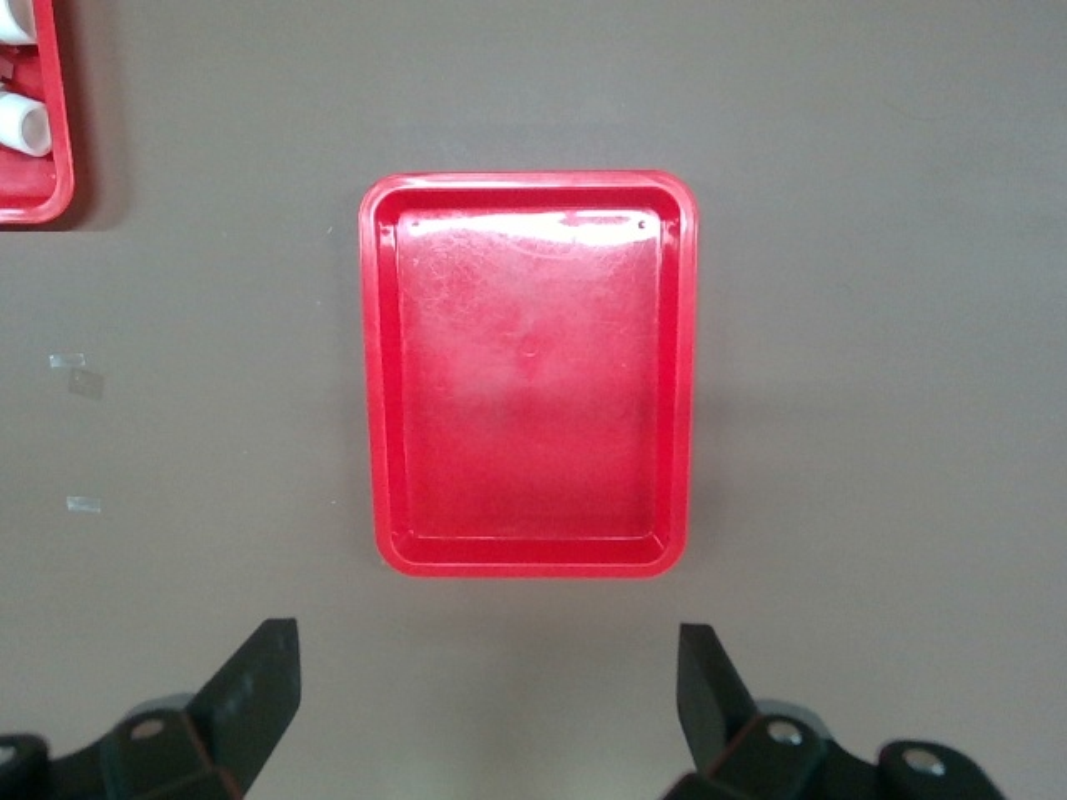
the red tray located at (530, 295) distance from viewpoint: 21.2 in
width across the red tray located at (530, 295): 10.4 in
